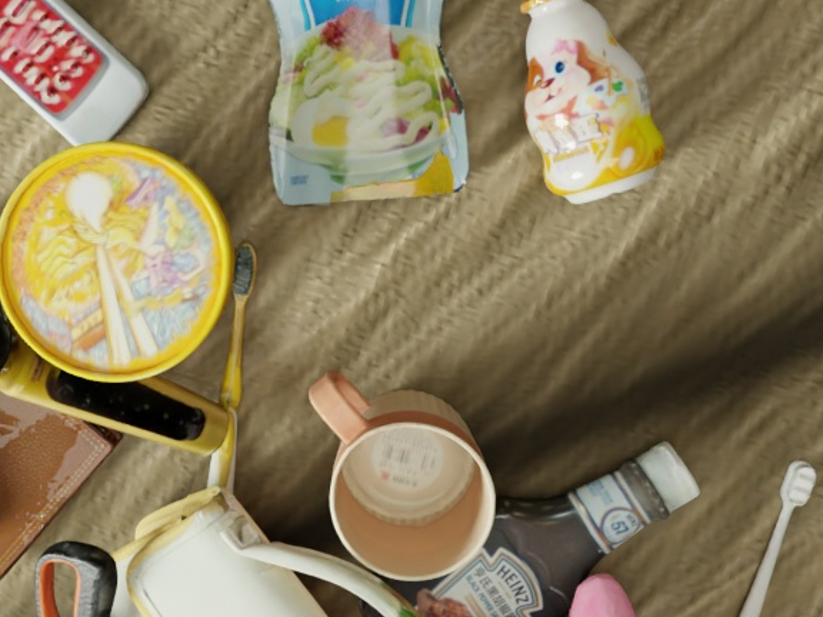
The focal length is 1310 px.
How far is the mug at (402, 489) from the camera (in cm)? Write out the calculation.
Edge pixels: (402, 390), (402, 582)
Physical span ~ 10.4 cm
Span in pixels = 582 - 390 = 192 px
Depth = focal length * physical span / span in pixels = 1310 * 10.4 / 192 = 71.0 cm
